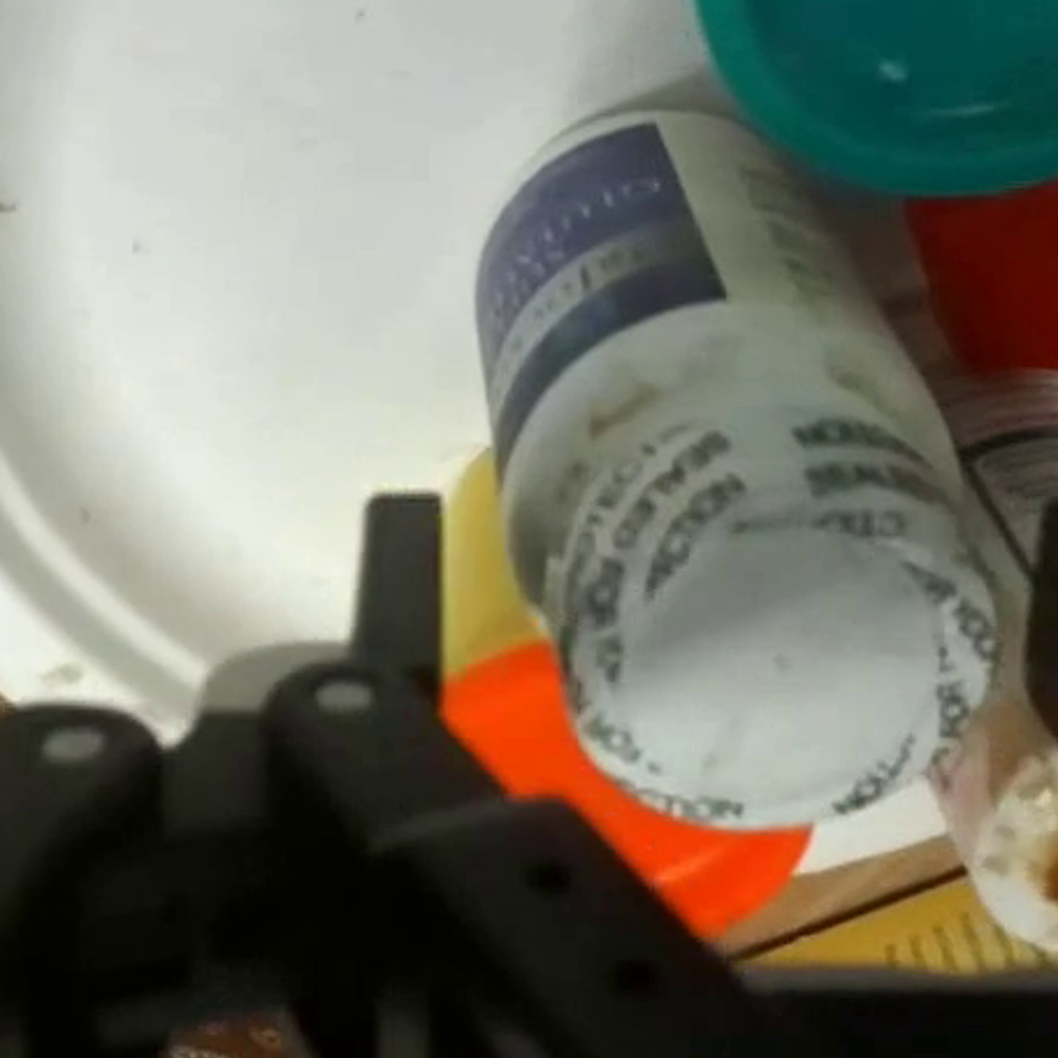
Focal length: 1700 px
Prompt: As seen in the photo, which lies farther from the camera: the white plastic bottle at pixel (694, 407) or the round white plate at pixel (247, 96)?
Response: round white plate

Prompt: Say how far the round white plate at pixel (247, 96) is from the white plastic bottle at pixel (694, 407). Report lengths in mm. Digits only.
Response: 83

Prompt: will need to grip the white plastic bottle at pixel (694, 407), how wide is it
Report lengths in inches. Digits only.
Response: 1.7

